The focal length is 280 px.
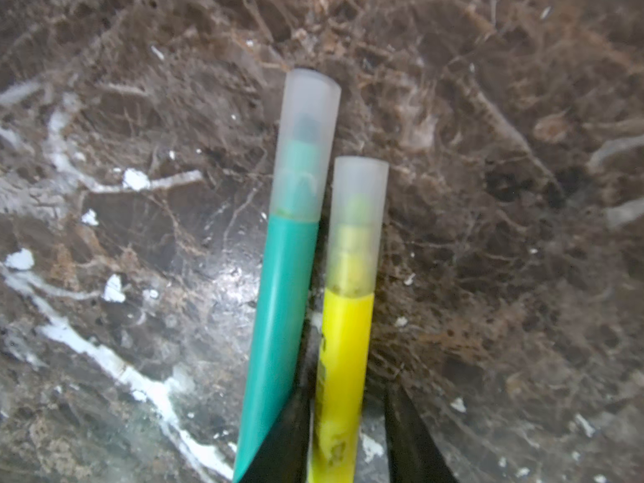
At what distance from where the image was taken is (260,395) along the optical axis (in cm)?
8.9

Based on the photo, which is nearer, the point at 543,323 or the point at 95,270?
the point at 543,323

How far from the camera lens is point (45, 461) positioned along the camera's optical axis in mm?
132

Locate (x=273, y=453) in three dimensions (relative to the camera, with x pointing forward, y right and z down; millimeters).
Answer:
(67, -11, 46)

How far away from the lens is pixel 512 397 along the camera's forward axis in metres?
0.087

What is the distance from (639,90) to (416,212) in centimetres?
6.5

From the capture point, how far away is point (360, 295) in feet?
0.253

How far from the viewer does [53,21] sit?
0.098 metres

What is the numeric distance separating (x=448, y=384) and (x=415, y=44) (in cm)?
9.8

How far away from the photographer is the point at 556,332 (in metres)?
0.081

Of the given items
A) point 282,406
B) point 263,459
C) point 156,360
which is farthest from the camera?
point 156,360

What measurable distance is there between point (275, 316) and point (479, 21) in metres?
0.096

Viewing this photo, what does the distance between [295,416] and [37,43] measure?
13.7 centimetres

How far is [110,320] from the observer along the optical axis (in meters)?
0.113

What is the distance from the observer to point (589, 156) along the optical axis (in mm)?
72

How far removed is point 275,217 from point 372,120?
39 mm

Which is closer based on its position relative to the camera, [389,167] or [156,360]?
[389,167]

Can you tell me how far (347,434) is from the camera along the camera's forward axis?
0.273 ft

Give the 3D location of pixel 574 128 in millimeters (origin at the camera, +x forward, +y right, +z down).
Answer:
(72, 70, -29)

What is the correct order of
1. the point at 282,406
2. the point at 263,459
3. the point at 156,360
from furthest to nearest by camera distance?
the point at 156,360 → the point at 282,406 → the point at 263,459

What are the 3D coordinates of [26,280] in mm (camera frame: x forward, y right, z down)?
(117, -112, 14)

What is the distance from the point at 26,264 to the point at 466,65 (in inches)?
6.51
